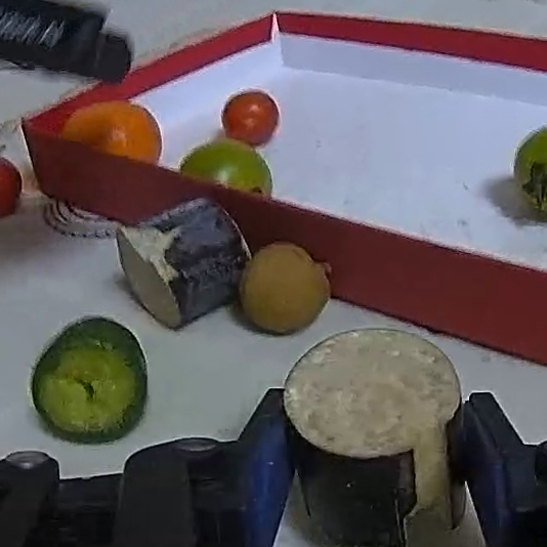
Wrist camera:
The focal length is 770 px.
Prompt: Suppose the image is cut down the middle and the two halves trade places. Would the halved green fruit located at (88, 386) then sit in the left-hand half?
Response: no

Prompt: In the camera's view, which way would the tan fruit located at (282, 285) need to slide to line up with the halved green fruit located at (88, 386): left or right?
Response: left

